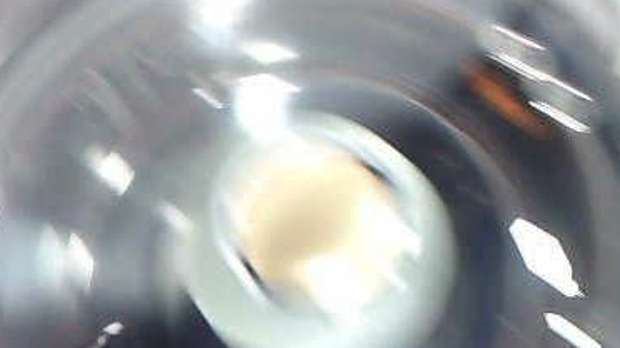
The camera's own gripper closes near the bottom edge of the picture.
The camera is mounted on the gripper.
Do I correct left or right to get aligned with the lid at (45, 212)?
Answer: left
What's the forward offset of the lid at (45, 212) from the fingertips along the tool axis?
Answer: about 12.7 cm
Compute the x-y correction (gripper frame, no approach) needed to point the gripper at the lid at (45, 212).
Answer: 11.8 cm to the left, 2.5 cm down
